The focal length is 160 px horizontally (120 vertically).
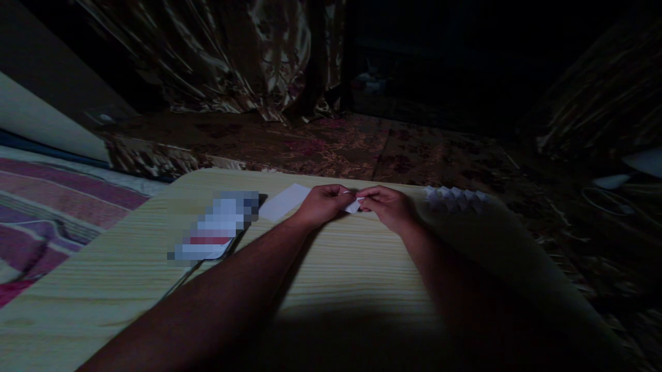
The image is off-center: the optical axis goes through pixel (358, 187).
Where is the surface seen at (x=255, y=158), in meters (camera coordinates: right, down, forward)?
(-0.448, -0.169, 0.716)

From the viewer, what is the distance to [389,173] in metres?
0.752

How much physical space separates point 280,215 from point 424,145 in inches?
40.27

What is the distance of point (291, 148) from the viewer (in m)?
0.809

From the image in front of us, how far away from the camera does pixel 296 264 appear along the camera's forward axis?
25.1 cm

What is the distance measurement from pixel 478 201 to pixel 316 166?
60.4cm

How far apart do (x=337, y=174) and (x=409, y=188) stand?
36.3cm

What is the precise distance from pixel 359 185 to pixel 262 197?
0.729ft

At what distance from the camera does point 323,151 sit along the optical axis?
0.820 metres

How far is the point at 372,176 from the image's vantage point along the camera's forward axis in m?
0.719

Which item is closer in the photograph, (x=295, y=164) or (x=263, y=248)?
(x=263, y=248)

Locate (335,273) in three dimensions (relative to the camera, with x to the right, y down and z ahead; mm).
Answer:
(-35, 176, 250)

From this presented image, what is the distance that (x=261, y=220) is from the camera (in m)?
0.305

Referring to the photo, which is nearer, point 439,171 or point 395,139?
point 439,171

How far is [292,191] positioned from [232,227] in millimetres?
140

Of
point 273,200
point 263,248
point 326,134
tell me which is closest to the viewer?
point 263,248

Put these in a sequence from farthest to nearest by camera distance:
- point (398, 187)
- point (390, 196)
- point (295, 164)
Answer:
point (295, 164), point (398, 187), point (390, 196)

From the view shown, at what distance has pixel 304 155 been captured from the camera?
77.7 cm

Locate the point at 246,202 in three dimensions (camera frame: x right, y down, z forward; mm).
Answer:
(-220, 41, 322)

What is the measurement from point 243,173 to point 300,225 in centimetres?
27.7

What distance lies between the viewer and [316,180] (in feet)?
1.371

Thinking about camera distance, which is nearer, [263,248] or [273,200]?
[263,248]

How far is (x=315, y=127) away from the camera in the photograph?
1.020m
